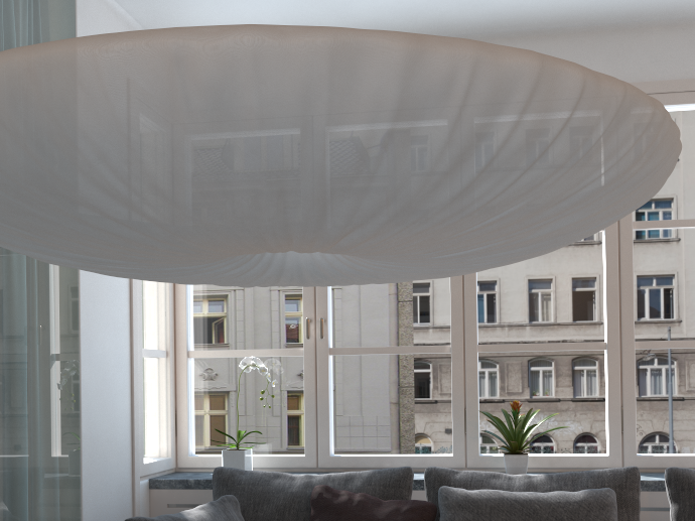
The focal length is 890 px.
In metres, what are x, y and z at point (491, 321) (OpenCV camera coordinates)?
(9.57, 4.09, 59.15)

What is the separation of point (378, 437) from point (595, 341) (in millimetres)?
15694

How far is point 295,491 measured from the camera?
135 inches

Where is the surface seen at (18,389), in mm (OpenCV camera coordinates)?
(-1074, 421, 2900)

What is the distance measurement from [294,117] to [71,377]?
2.39 metres

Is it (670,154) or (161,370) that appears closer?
(670,154)

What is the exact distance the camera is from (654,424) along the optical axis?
53413 millimetres

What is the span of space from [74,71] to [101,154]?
0.12 meters

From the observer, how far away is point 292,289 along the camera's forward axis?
63098 millimetres

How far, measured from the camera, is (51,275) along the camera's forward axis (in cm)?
317

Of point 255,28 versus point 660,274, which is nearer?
point 255,28

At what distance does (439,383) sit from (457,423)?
186ft

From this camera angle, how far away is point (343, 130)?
1165 millimetres

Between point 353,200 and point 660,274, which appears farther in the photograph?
point 660,274

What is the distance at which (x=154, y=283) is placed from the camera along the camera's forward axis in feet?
119

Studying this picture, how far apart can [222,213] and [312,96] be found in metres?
0.28

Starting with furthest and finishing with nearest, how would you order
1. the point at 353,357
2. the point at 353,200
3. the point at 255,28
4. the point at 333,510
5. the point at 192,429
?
the point at 353,357 > the point at 192,429 > the point at 333,510 > the point at 353,200 > the point at 255,28

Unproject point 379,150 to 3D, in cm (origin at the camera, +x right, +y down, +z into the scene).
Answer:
(4, -14, 120)

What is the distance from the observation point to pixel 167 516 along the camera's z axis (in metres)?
3.18

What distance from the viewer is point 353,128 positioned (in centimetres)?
116

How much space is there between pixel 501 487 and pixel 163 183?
243 cm

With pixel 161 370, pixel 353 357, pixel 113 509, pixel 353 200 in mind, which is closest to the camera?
pixel 353 200

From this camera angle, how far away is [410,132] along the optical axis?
1.19m
